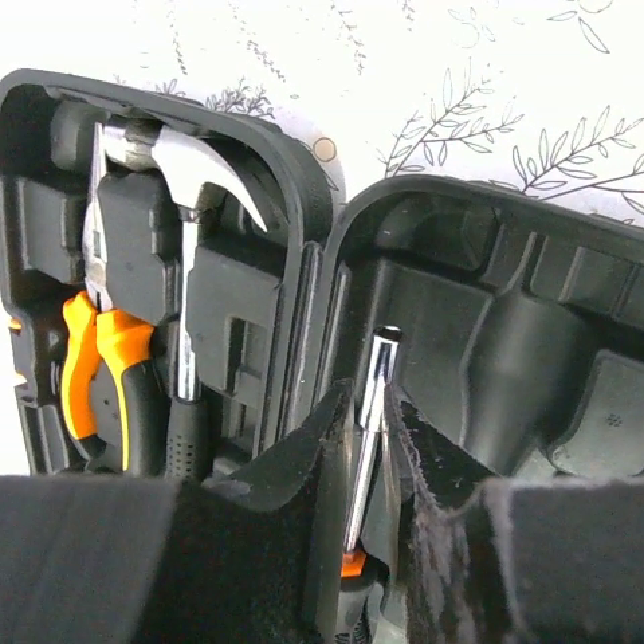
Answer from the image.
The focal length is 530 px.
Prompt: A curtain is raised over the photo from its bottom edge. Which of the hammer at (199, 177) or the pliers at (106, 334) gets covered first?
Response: The pliers.

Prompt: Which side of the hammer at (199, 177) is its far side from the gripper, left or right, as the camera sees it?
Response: Left.

